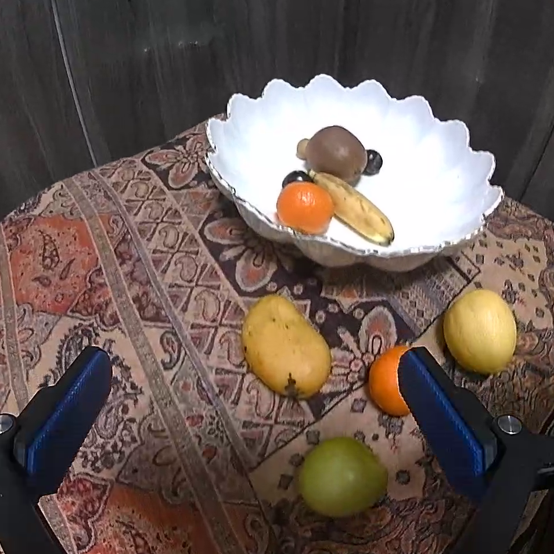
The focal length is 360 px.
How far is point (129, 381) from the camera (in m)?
0.224
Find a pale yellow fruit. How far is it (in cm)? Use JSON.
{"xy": [479, 330], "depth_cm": 20.0}
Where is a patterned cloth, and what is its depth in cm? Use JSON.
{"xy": [119, 273], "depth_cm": 28.9}
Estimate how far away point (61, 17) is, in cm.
29.5
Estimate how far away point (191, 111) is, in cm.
48.3
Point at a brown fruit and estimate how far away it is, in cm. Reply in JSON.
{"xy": [338, 152], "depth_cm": 32.6}
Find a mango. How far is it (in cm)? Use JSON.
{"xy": [286, 345], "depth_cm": 21.1}
